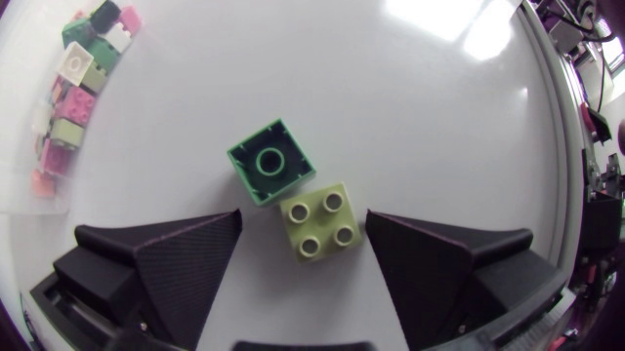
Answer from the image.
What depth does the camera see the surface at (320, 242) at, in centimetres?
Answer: 9.5
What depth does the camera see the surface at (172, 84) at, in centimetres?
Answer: 14.1
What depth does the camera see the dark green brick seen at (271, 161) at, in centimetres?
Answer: 10.8
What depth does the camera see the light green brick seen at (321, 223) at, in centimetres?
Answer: 9.6
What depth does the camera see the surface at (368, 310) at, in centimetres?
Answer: 10.2
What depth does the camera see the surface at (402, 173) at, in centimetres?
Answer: 12.0
